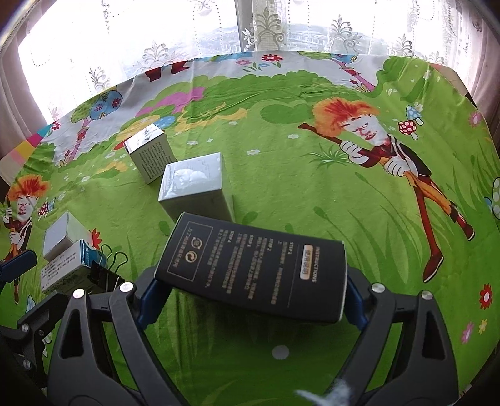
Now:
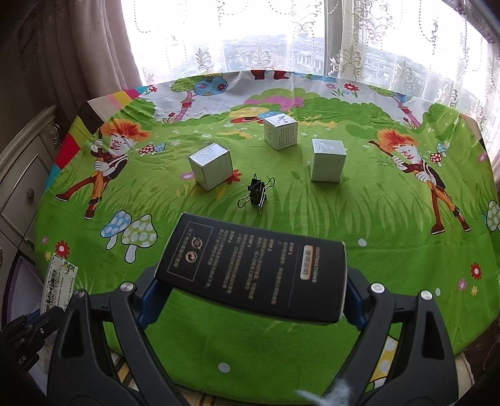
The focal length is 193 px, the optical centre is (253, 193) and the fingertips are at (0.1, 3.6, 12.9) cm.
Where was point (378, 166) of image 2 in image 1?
[317, 168]
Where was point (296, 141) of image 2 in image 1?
[173, 160]
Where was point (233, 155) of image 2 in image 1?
[99, 206]
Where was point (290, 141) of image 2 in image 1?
[163, 164]
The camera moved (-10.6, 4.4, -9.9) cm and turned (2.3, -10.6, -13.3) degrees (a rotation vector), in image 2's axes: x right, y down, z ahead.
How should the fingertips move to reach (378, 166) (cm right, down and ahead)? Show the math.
Match in image 1: (317, 168)
Lens distortion: too large to triangulate
Estimated depth ≈ 25.4 cm
Right of the camera ≈ 19.8 cm
Down from the camera ≈ -4.3 cm
Offset = (right, down, depth) − fingertips = (19.8, -4.3, 25.4) − (0.1, 3.6, 12.9) = (19.7, -7.9, 12.5) cm
Would the fingertips close on that exact spot? no
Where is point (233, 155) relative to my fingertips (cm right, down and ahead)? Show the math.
Match in image 1: (99, 206)
Lens distortion: too large to triangulate
Estimated depth ≈ 28.9 cm
Right of the camera ≈ -3.0 cm
Down from the camera ≈ -5.9 cm
Offset = (right, down, depth) − fingertips = (-3.0, -5.9, 28.9) − (0.1, 3.6, 12.9) = (-3.1, -9.5, 16.0) cm
Would the fingertips close on that exact spot? no
